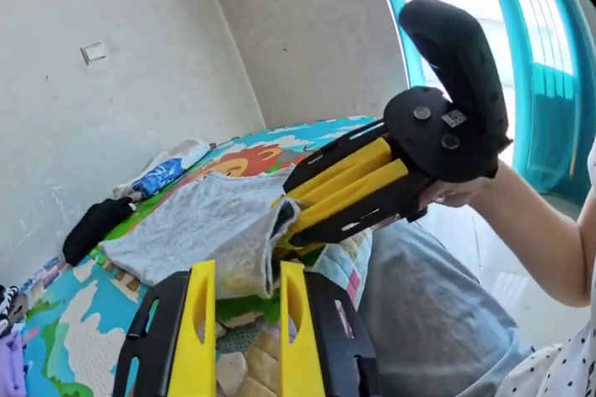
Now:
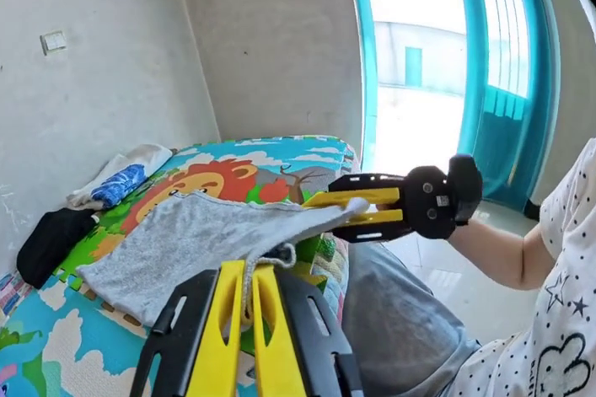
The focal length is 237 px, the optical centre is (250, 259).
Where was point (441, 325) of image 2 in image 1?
[487, 322]
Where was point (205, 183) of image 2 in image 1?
[230, 167]
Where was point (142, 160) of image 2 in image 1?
[180, 154]
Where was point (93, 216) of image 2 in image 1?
[131, 204]
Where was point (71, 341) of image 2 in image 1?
[83, 306]
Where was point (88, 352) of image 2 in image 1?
[91, 315]
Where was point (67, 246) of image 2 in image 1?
[103, 230]
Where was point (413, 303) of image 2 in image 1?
[452, 291]
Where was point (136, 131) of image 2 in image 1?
[181, 131]
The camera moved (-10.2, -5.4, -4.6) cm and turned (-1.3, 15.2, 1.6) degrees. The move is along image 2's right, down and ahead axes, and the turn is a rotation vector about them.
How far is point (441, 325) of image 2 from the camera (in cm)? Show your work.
Match in image 1: (487, 322)
Lens distortion: too large to triangulate
Estimated depth ≈ 40.1 cm
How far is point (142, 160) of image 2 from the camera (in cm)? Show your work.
Match in image 1: (180, 154)
Lens distortion: too large to triangulate
Estimated depth ≈ 86.2 cm
